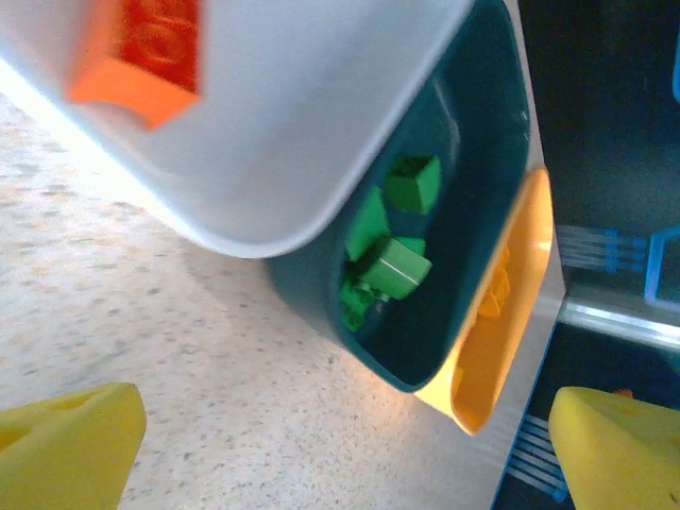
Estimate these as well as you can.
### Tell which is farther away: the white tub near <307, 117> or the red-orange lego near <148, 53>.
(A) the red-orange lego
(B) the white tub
B

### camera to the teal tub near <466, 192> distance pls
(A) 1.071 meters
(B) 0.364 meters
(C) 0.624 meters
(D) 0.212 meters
B

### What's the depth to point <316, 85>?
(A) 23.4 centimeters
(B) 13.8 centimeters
A

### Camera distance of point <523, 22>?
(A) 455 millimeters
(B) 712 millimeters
A

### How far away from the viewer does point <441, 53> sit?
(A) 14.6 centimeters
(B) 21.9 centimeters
B

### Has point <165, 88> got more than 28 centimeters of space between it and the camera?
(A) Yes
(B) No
B

